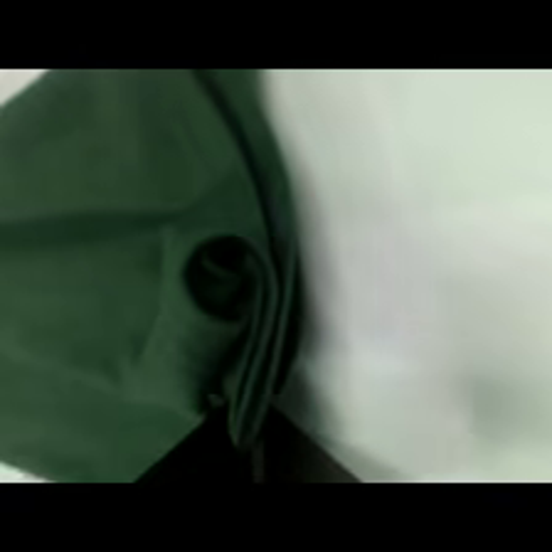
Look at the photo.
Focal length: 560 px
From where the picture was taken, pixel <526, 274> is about 12.4 centimetres away.
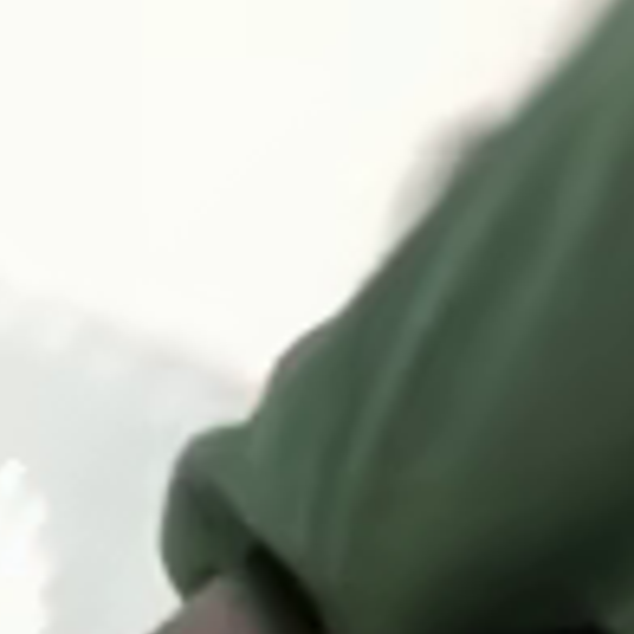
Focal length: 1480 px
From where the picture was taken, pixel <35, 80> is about 59.9 centimetres away.
